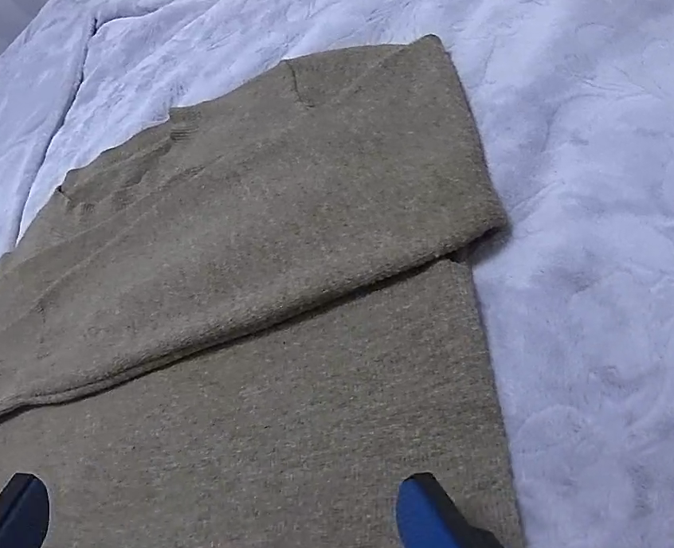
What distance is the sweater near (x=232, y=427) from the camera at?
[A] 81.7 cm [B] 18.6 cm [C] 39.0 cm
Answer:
B
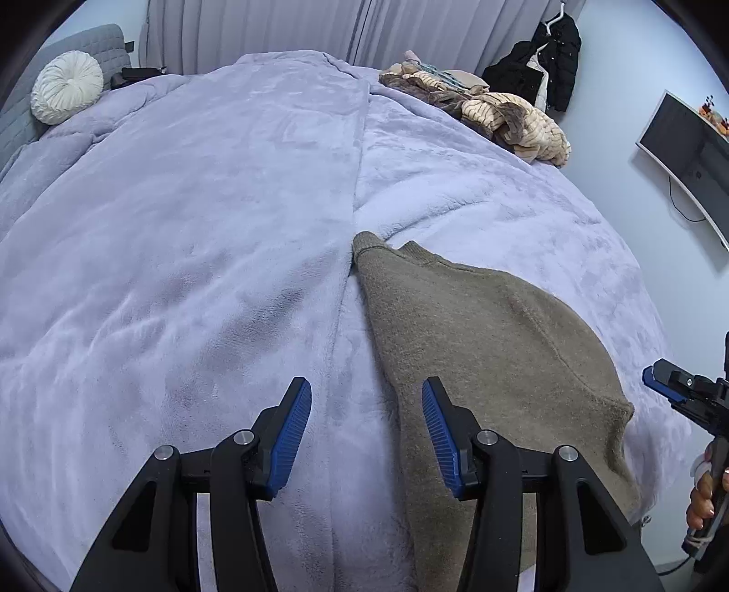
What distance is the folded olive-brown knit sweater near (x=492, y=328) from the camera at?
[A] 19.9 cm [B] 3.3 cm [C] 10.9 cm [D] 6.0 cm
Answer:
A
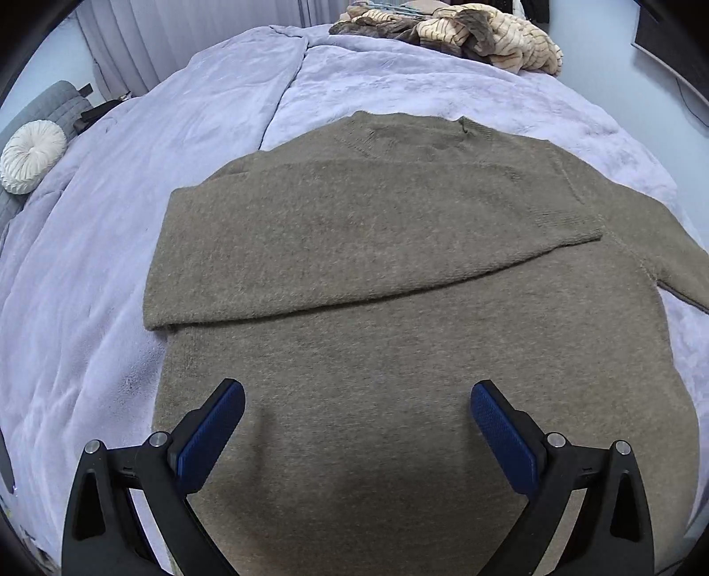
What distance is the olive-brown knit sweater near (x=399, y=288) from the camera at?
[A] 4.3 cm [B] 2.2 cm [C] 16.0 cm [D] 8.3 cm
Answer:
C
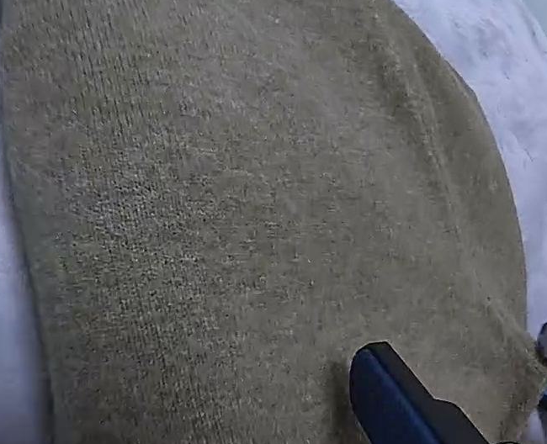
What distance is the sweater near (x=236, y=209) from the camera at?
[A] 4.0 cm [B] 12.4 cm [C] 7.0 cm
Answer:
B
